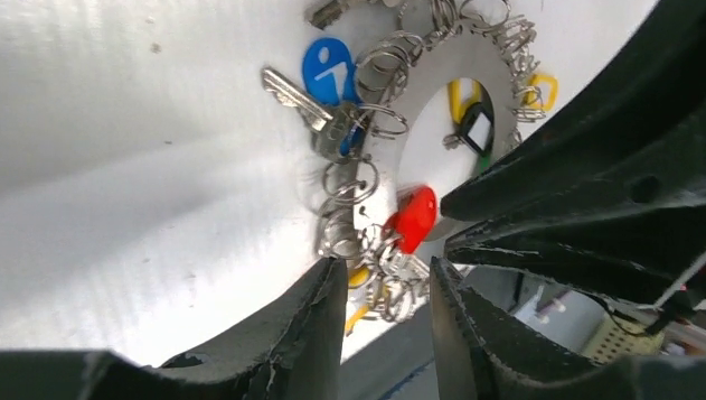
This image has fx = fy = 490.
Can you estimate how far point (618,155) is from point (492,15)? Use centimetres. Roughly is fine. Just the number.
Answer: 14
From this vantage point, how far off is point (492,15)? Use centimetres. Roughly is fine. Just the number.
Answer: 26
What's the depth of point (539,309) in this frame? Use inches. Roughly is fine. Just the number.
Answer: 19
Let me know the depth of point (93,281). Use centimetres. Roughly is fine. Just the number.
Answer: 15
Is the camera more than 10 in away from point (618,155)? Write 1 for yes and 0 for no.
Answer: 0
